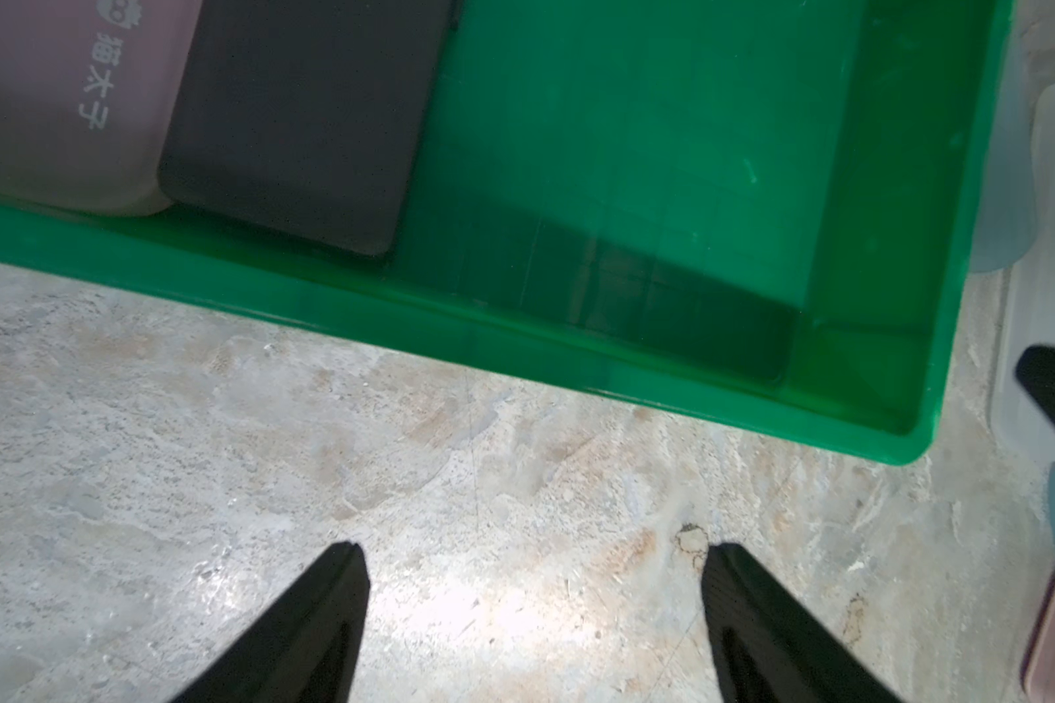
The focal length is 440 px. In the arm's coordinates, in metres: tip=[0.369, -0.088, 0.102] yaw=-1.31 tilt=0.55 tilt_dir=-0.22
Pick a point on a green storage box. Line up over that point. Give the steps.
Green storage box: at (690, 215)
Spot straight below the gripper: (477, 443)
Offset right in the picture ≈ 0.098 m
Offset up in the picture ≈ 0.093 m
Picture right, in the arm's axes = (cos(yaw), sin(yaw)) = (cos(-1.31), sin(-1.31)) = (0.258, -0.966)
Picture up, in the arm's axes = (-sin(yaw), cos(yaw)) = (0.966, 0.258)
Move = offset right × picture right + offset up × picture up = 0.098 × (0.258, -0.966) + 0.093 × (0.966, 0.258) = (0.115, -0.071) m
Target = tip + move = (0.369, -0.088) + (0.115, -0.071) = (0.484, -0.159) m
Distance to move = √(0.115² + (-0.071)²) = 0.135 m
Lined up to begin with (within 0.02 m)? 0.135 ≥ 0.02, so no
